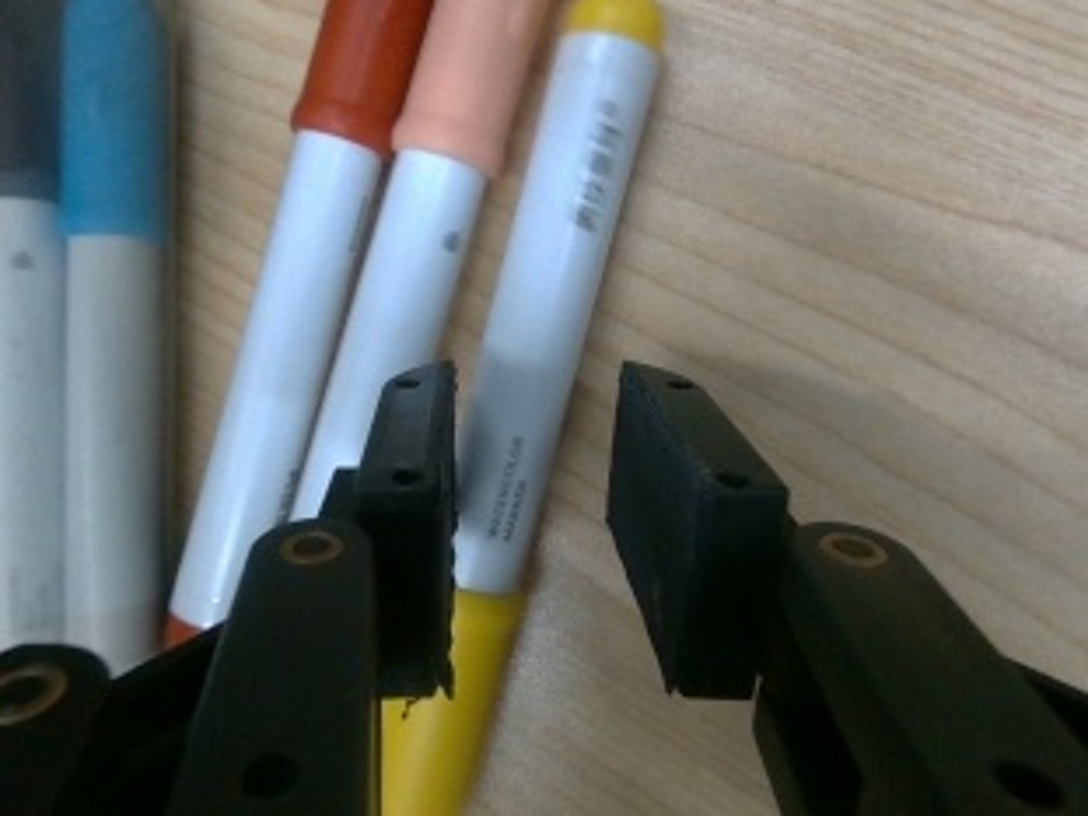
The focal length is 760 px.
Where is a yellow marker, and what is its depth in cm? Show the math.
Location: (557, 281)
Endpoints: (472, 389), (563, 412)
Span in the image = sqrt((563 - 472)**2 + (412 - 389)**2) = 94 px
True span ~ 1.4 cm
Depth = focal length * true span / span in the image = 760 * 1.4 / 94 = 11.3 cm
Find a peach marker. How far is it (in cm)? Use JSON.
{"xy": [428, 239], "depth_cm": 11.4}
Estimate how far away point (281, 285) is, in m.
0.122
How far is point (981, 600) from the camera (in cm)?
10.6
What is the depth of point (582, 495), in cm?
12.1
